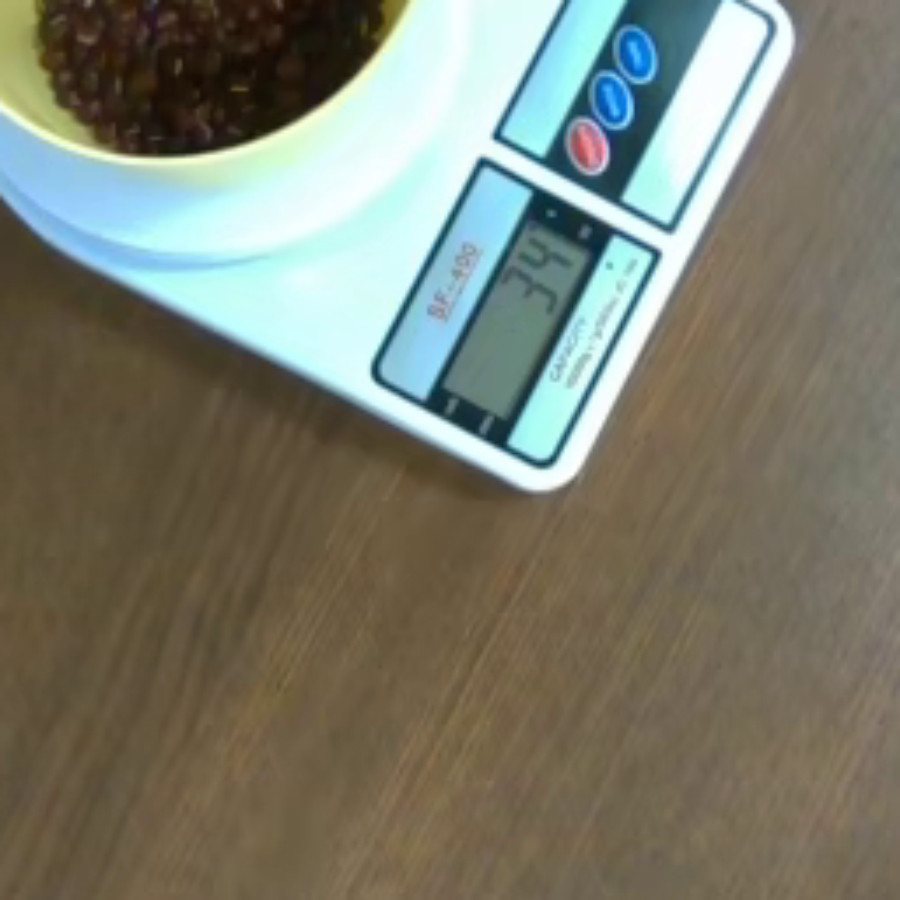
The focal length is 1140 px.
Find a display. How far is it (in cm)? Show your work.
Pixel: (534, 288)
Edges: (472, 406), (563, 236)
Size in pixels = √((563 − 472)² + (406 − 236)²) = 193 px
Real size ≈ 5.2 cm
Depth = focal length × real size ÷ size in pixels = 1140 × 5.2 ÷ 193 = 30.7 cm
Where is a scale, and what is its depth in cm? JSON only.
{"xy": [446, 267], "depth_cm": 30.6}
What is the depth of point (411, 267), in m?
0.306
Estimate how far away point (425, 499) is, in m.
0.323
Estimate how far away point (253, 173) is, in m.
0.273
